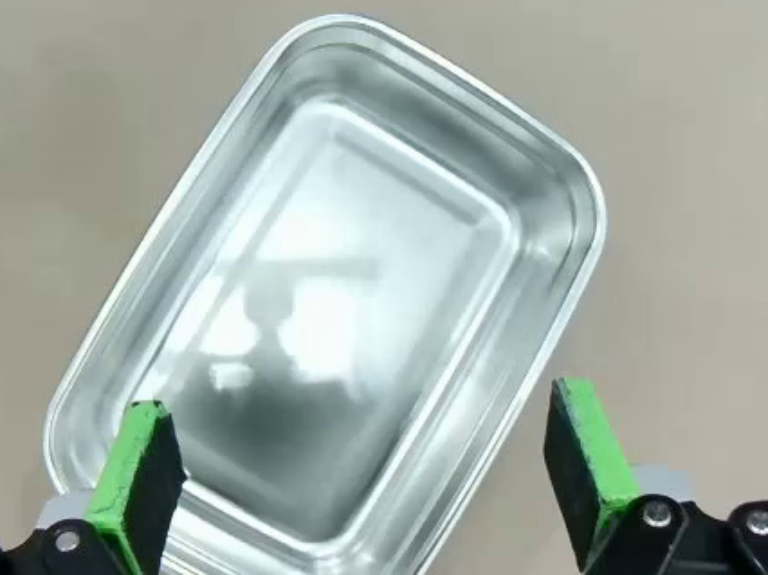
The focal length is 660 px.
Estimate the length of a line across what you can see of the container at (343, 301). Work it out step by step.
Actual size ≈ 12.4 cm
Edges: (154, 223), (505, 434)
Size in pixels = √((505 - 154)² + (434 - 223)²) = 410 px
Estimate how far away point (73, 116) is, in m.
0.241
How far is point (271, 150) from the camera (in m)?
0.248
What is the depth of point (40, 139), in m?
0.239
